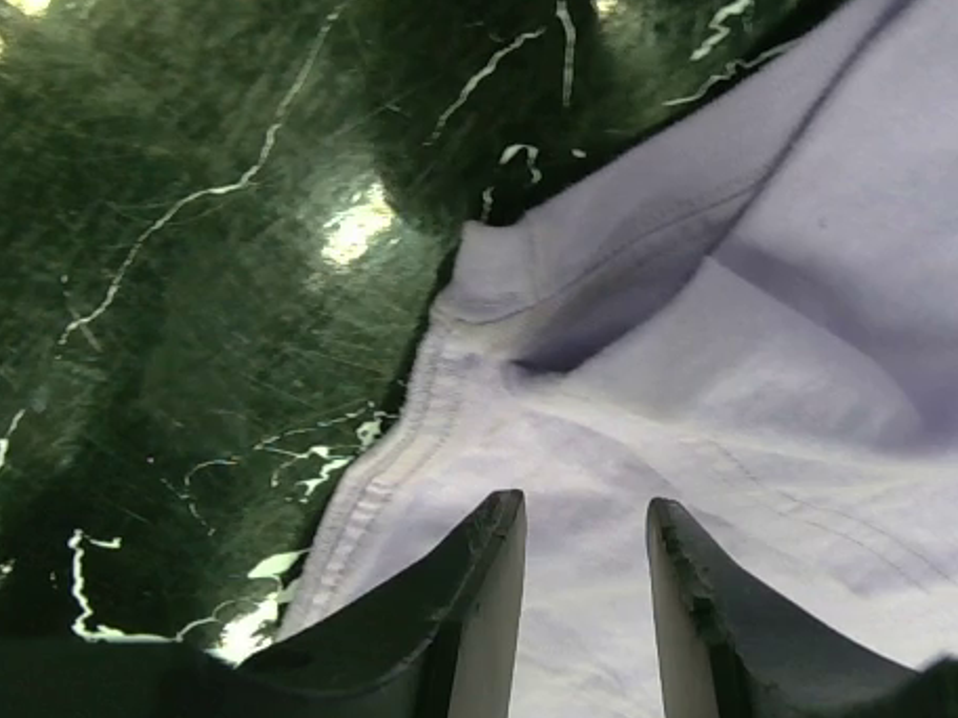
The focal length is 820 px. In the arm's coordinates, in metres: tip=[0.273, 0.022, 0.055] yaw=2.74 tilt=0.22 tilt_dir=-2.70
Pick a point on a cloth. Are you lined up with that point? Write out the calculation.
Cloth: pixel (912, 311)
Where the gripper would land: (565, 406)
Gap right in the picture ≈ 0.080 m
Gap up in the picture ≈ 0.012 m
Picture right, in the arm's axes = (cos(yaw), sin(yaw)) = (cos(2.74), sin(2.74)) = (-0.920, 0.391)
Picture up, in the arm's axes = (-sin(yaw), cos(yaw)) = (-0.391, -0.920)
Move = gap right · picture right + gap up · picture up = 0.080 · (-0.920, 0.391) + 0.012 · (-0.391, -0.920) = (-0.078, 0.020) m
New position = tip + move = (0.273, 0.022) + (-0.078, 0.020) = (0.195, 0.042) m
Distance to move = √((-0.078)² + 0.020²) = 0.081 m
Lined up (within 0.02 m)? 0.081 ≥ 0.02, so no
